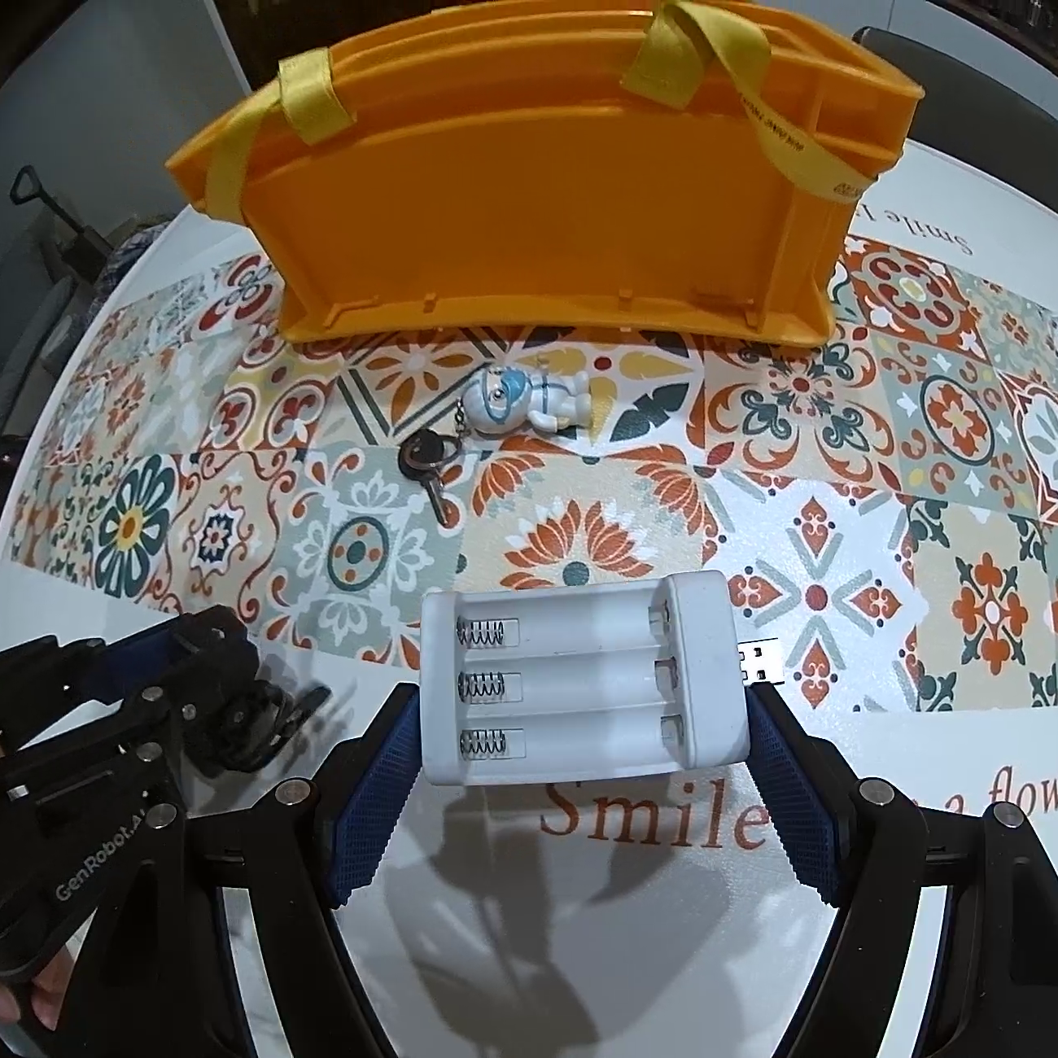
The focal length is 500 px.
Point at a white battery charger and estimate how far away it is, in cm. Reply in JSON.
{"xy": [596, 681], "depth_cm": 11.6}
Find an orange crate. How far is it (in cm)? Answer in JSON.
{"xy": [496, 181], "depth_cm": 14.6}
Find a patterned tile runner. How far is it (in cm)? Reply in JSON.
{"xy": [963, 504], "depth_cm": 18.3}
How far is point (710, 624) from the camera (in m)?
0.112
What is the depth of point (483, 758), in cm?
10.7
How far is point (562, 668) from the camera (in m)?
0.117
